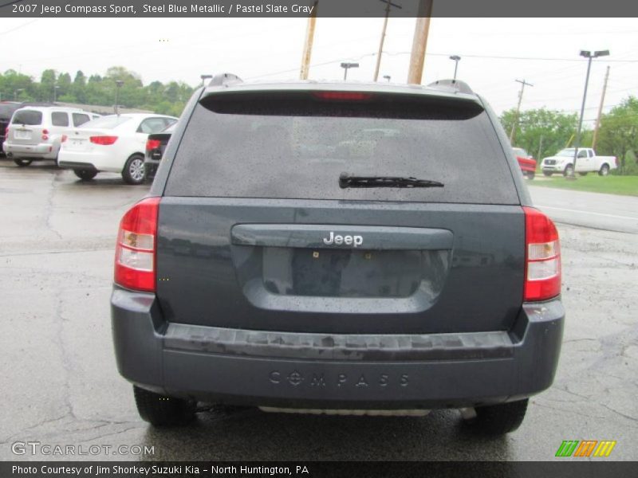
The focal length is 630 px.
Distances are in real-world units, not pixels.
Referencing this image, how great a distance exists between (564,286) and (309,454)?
4.82m

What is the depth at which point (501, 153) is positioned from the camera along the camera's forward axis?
9.14ft

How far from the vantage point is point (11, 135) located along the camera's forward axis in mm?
18781

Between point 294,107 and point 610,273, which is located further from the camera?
point 610,273

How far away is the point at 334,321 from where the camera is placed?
2.58 m

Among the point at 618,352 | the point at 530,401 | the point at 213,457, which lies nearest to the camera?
the point at 213,457

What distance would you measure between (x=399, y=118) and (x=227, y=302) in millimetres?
1119

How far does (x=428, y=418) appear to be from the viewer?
3.61 meters

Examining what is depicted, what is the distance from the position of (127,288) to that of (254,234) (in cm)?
65

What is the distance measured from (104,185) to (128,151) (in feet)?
3.42

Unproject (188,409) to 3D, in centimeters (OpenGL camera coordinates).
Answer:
(-69, -91, -333)

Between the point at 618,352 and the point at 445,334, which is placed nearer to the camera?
the point at 445,334

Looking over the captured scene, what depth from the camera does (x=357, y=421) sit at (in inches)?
138

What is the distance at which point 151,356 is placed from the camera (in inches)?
103

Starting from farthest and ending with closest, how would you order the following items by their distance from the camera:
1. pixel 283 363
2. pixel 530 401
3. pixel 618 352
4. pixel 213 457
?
1. pixel 618 352
2. pixel 530 401
3. pixel 213 457
4. pixel 283 363

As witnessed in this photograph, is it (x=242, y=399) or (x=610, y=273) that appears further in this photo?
(x=610, y=273)

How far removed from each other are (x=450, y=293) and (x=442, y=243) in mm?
212

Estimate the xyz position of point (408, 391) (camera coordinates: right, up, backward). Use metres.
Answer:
(0.36, -0.62, -2.54)

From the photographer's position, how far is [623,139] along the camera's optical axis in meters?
75.9

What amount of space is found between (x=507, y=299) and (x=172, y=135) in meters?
1.66

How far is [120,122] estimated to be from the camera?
15375 mm

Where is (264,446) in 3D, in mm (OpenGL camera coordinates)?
(-277, -1054, -3178)

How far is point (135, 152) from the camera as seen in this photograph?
49.8 ft
